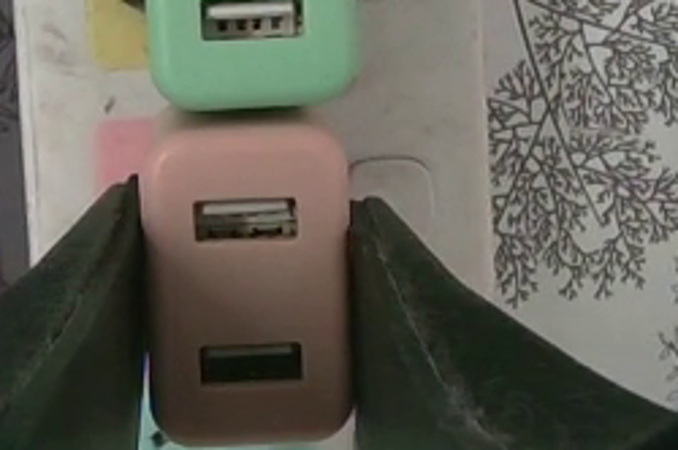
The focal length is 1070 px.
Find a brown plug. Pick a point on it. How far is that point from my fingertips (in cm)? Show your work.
Where the fingertips would meet: at (250, 217), depth: about 14.9 cm
Brown plug: at (245, 313), depth: about 12.9 cm
Forward = object depth - fingertip depth = 12.9 - 14.9 = -2.0 cm
Right of the fingertips: about 0.0 cm
Down from the fingertips: about 0.9 cm
Straight-line distance = sqrt(forward^2 + right^2 + down^2) = sqrt((-2.0)^2 + 0.0^2 + 0.9^2) = 2.2 cm
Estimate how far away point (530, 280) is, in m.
0.213
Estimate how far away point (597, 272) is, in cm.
21.4
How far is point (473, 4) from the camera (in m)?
0.179
